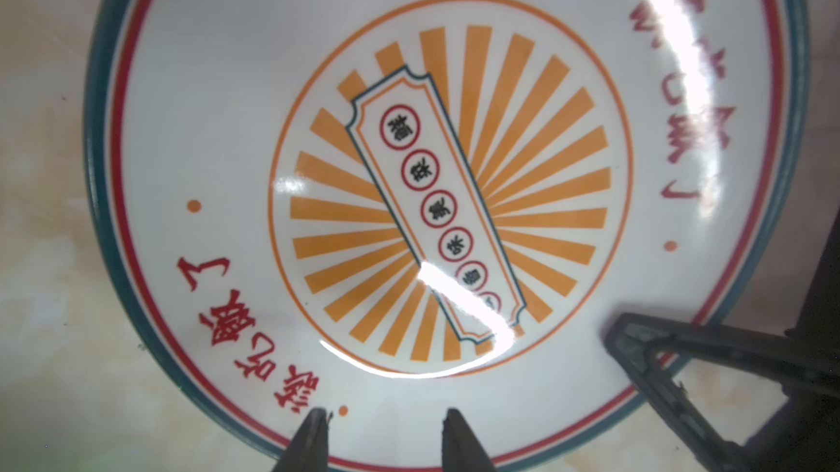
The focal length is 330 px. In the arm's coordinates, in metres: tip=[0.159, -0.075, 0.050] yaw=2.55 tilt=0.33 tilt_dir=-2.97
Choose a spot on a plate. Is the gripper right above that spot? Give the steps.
Plate: at (418, 161)
Where the gripper would land: (365, 366)
Offset right in the picture ≈ 0.017 m
Offset up in the picture ≈ 0.070 m
Picture right, in the arm's axes = (cos(yaw), sin(yaw)) = (cos(2.55), sin(2.55)) = (-0.830, 0.558)
Picture up, in the arm's axes = (-sin(yaw), cos(yaw)) = (-0.558, -0.830)
Move = offset right * picture right + offset up * picture up = 0.017 * (-0.830, 0.558) + 0.070 * (-0.558, -0.830) = (-0.053, -0.049) m
New position = tip + move = (0.159, -0.075) + (-0.053, -0.049) = (0.106, -0.124) m
Length of the move = sqrt((-0.053)^2 + (-0.049)^2) = 0.072 m
Lined up (within 0.02 m)? 0.072 >= 0.02, so no
